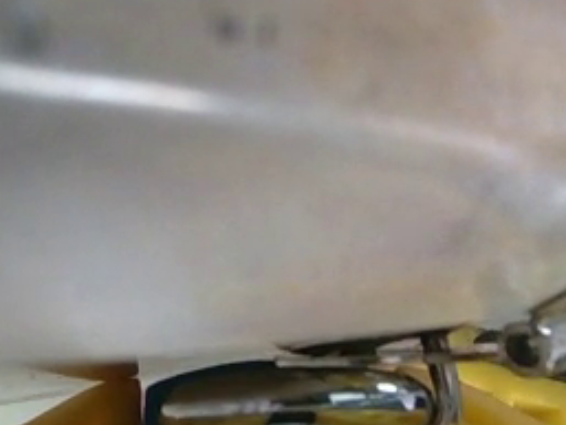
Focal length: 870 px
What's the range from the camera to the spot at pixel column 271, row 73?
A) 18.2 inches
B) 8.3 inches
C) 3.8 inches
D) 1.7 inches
D) 1.7 inches
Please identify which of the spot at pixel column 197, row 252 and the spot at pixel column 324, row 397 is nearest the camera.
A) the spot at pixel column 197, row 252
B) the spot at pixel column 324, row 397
A) the spot at pixel column 197, row 252
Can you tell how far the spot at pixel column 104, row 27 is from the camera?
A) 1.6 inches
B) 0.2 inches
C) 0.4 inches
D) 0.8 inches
A) 1.6 inches
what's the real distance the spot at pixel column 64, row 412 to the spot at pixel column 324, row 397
1.1 inches
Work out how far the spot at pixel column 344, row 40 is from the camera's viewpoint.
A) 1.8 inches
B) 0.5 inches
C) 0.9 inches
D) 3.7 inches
A) 1.8 inches
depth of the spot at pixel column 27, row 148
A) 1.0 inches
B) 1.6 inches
B) 1.6 inches
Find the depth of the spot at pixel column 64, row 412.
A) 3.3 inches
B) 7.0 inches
A) 3.3 inches
